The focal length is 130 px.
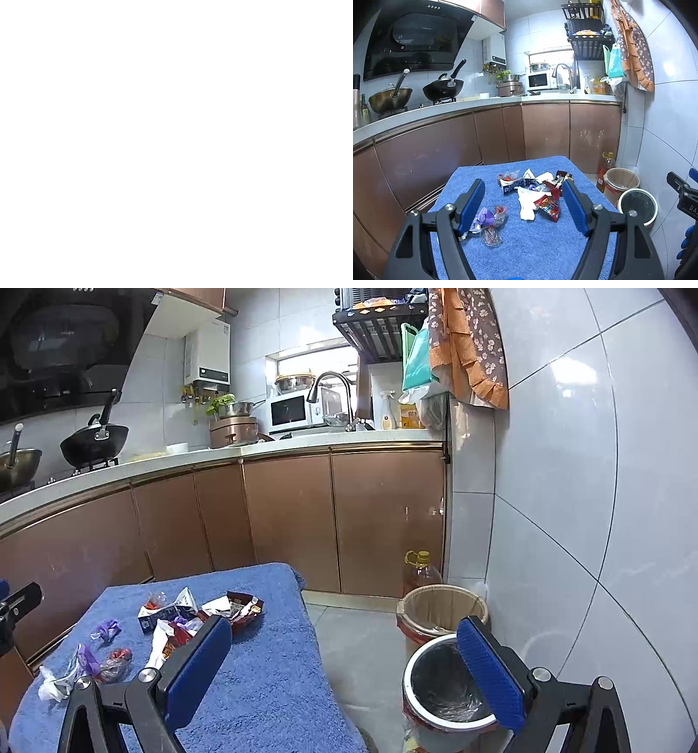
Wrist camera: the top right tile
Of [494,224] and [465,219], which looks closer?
[465,219]

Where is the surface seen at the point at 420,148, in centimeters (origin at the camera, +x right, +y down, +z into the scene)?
(-44.0, 1.7, 44.0)

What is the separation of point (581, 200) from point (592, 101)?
105.3cm

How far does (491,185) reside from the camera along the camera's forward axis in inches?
19.40

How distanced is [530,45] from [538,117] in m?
1.146

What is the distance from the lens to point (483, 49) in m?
1.304

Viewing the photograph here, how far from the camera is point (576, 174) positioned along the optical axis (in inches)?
19.94

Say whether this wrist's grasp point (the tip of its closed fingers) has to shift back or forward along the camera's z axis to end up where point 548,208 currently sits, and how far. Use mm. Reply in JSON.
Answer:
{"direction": "forward", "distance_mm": 183}

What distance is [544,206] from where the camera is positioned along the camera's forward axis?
0.317 m

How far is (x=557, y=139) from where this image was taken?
1165mm

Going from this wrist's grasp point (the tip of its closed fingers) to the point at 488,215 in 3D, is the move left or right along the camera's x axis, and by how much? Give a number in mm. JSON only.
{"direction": "left", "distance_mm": 81}

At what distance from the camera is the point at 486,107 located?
0.802m

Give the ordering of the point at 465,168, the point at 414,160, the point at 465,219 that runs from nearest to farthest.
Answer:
1. the point at 465,219
2. the point at 414,160
3. the point at 465,168

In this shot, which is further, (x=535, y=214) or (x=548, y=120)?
(x=548, y=120)

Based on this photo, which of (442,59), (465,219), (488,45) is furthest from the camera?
(488,45)

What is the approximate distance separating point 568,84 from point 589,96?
1.954 ft

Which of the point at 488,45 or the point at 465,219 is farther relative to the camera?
the point at 488,45

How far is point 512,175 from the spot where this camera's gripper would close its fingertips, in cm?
34.3

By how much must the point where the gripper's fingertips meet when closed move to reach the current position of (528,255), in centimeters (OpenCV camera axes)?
(1.2, 20.8, 8.2)

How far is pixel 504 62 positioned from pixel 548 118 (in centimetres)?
109.5

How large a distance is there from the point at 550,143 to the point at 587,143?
0.347 meters

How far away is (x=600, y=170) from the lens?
3.181ft

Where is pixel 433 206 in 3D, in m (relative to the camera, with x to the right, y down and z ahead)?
(-0.322, 0.222, 0.354)

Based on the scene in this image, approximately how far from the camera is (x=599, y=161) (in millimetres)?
1042

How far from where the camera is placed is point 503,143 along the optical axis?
39.91 inches

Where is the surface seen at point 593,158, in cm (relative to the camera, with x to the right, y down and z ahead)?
(62.8, 12.4, 106.2)

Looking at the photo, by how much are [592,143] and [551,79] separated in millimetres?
935
